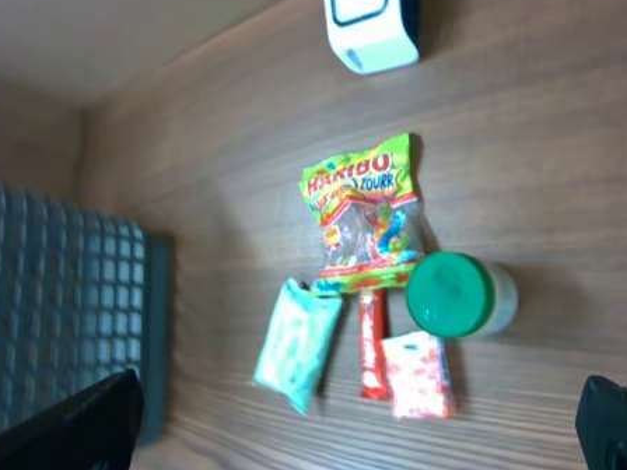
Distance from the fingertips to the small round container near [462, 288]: 25.1 cm.
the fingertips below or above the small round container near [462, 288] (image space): Below.
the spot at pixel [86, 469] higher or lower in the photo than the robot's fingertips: Lower.
